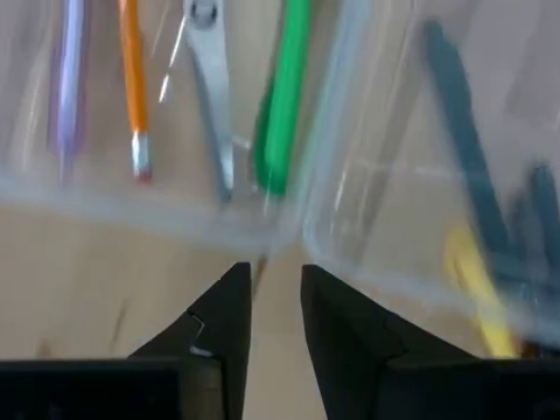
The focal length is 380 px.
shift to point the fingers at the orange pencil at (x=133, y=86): Left 55 mm, up 51 mm
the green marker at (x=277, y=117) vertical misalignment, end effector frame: Up 40 mm
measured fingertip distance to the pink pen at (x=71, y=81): 121 mm
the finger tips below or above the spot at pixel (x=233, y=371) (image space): Above
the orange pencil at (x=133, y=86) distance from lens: 156 mm
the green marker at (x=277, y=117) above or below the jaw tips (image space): Above
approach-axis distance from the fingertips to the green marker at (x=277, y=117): 61 mm
